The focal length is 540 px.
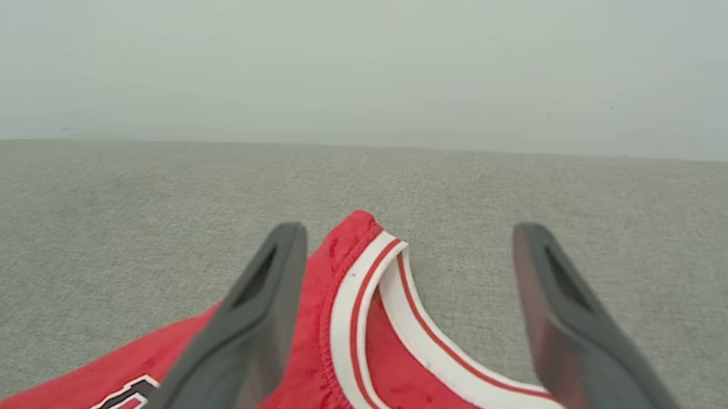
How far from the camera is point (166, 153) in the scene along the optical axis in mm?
535

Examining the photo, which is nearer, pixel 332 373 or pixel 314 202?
pixel 332 373

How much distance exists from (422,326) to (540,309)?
0.679 ft

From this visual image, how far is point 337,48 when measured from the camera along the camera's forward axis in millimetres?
620

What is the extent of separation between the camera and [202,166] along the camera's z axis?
0.491 metres

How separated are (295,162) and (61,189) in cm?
20.3

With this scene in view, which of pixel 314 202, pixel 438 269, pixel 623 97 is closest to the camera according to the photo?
pixel 438 269

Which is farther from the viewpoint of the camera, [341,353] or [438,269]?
[438,269]

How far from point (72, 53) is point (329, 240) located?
23.13 inches

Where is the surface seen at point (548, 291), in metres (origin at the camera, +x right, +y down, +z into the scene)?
(0.030, 0.014, 0.085)

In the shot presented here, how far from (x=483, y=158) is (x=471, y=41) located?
180 mm

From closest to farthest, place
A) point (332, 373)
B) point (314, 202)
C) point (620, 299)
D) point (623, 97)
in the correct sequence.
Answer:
point (332, 373) < point (620, 299) < point (314, 202) < point (623, 97)

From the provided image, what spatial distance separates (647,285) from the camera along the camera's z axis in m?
0.299

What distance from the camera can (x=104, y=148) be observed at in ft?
1.856

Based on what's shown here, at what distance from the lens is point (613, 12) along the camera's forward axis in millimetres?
523

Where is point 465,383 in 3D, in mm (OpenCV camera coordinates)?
(50, 87, 255)

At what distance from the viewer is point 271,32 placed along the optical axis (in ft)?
2.064

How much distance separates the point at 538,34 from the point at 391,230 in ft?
1.044

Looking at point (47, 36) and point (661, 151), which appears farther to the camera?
point (47, 36)

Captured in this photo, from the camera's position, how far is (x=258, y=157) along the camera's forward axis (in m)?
0.500

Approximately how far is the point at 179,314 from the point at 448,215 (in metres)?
0.188

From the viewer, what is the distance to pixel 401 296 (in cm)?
29.9

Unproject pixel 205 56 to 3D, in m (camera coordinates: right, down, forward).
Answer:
(-0.195, -0.183, 0.670)
